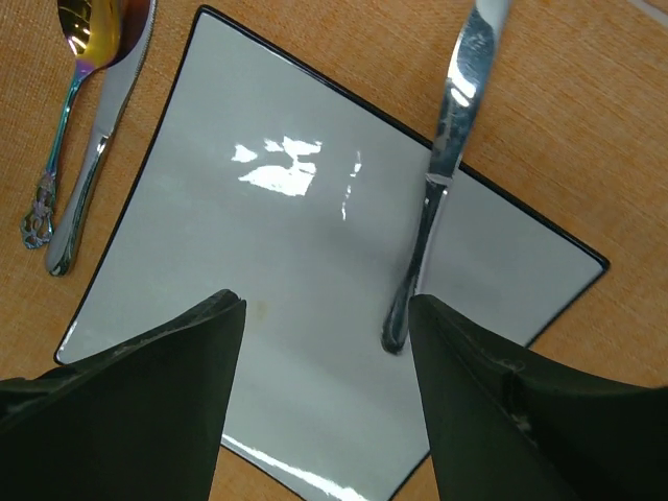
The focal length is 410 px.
How far must the jaws travel forward to reach the level of the shiny silver knife at (476, 46)? 9.2 cm
Need the left-right offset of the square white plate at (279, 188) wrt the fingertips. 2.4 cm left
Q: lateral offset of the shiny silver knife at (476, 46) from the end effector's fingertips. 6.3 cm right
How far forward must the end effector still travel before its fingertips draw even with the square white plate at (279, 188)? 7.5 cm
